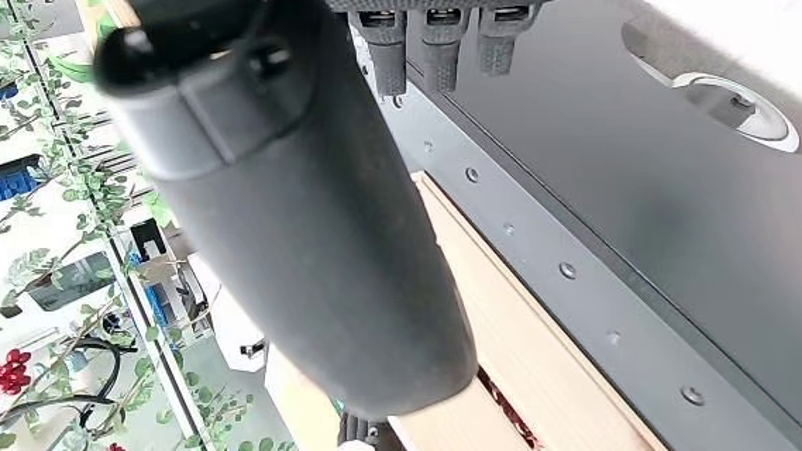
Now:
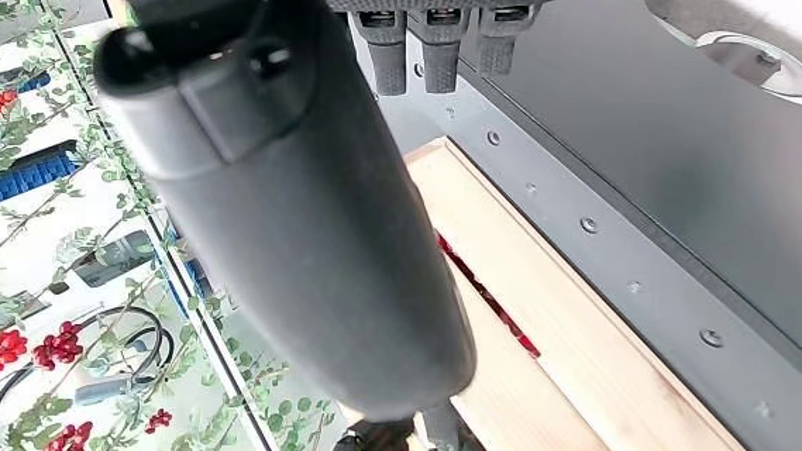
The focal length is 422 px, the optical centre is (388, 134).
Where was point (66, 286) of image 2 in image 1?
[19, 310]
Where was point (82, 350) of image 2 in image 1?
[29, 380]
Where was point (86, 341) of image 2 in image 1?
[35, 372]
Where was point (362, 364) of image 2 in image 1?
on the gripper
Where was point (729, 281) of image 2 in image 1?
[709, 334]
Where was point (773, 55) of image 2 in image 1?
[747, 98]
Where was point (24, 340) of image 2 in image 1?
out of view
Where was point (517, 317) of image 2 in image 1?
[491, 368]
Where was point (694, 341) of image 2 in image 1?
[673, 398]
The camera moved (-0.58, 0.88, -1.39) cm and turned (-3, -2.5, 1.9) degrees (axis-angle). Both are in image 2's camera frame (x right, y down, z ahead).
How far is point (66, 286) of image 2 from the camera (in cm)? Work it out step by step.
Match in image 1: (19, 310)
Lens distortion: small
With the camera's turn undone = (19, 310) rotated by (3, 2.5, -1.9) degrees = (63, 290)
Parallax in y = 290 - 286 = 4 px, too small to triangulate
Estimated depth ~ 87.7 cm
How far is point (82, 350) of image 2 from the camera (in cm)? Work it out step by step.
Match in image 1: (29, 380)
Lens distortion: small
With the camera's turn undone = (29, 380) rotated by (3, 2.5, -1.9) degrees = (76, 354)
Parallax in x = 76 - 82 = -6 px, too small to triangulate
Estimated depth ~ 81.8 cm
